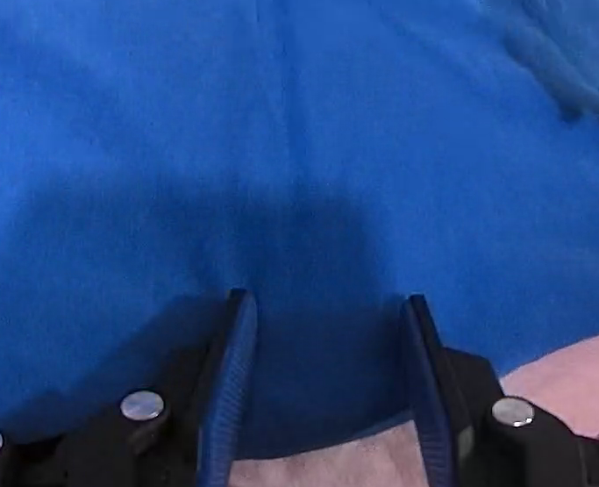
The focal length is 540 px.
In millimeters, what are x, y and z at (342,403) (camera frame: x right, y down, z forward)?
(10, 38, 124)

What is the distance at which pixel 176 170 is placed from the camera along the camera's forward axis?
13.3cm

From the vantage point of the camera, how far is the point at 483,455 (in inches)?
2.91

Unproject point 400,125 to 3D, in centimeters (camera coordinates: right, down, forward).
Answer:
(3.0, -3.5, 15.6)

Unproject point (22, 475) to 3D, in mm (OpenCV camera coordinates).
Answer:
(-43, 38, 71)

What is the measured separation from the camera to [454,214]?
149 millimetres

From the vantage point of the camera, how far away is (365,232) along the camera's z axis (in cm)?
14.1

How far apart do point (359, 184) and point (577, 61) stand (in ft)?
0.399

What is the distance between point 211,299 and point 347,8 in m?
0.106

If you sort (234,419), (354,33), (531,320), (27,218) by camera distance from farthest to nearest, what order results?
(354,33), (531,320), (27,218), (234,419)

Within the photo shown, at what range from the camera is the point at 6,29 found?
0.421 feet

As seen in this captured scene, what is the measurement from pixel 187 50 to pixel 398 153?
68mm

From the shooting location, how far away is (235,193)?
136 millimetres

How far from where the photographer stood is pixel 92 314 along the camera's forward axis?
118 millimetres

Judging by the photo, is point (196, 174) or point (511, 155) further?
point (511, 155)

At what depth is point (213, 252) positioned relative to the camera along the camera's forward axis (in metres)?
0.131

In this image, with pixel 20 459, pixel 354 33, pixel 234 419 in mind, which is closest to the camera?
pixel 20 459

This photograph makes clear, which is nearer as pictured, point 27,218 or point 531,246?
point 27,218

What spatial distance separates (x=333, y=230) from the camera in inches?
5.50

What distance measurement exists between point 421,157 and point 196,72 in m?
0.070

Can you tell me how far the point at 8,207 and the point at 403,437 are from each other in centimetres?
11.1

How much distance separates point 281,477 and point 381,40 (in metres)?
0.133

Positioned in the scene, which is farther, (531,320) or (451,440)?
(531,320)
